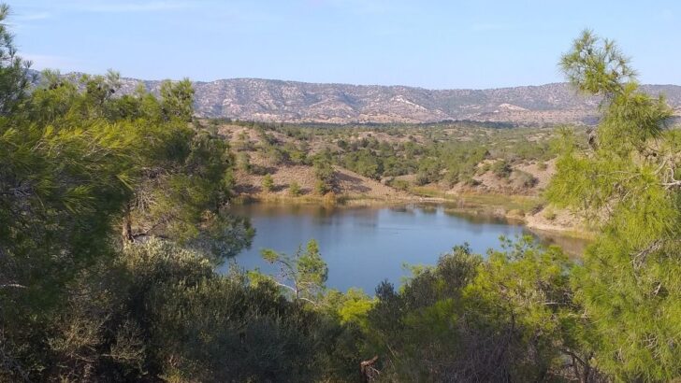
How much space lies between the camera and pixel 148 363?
7.89 metres

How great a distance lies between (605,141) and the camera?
6.11m

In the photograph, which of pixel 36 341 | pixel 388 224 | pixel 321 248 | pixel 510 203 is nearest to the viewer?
pixel 36 341

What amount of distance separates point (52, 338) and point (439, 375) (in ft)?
14.8

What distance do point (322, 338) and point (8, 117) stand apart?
5960 millimetres

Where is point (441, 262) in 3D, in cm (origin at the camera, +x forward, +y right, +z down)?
(1298, 222, 156)

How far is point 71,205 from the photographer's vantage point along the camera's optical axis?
4.89 metres

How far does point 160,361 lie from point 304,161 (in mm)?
52288

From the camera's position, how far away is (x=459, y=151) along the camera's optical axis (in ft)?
237

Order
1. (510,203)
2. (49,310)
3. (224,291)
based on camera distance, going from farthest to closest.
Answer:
(510,203)
(224,291)
(49,310)

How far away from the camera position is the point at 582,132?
6.83 m

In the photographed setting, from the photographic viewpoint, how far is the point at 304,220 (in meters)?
41.9

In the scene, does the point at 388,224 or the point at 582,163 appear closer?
the point at 582,163

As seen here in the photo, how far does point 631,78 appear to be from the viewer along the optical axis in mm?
5969

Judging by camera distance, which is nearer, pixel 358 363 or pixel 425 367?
pixel 425 367

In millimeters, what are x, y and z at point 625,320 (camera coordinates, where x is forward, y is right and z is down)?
(5746, 2781, 1265)

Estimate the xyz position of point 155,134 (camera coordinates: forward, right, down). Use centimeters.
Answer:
(1243, -390, -120)

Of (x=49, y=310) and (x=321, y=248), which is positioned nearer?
(x=49, y=310)

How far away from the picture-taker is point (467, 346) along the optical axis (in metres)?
5.93

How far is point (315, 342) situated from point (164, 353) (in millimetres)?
2151

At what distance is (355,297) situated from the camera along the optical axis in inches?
620

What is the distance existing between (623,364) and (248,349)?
4305 millimetres

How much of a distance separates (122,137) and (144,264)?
13.1 ft
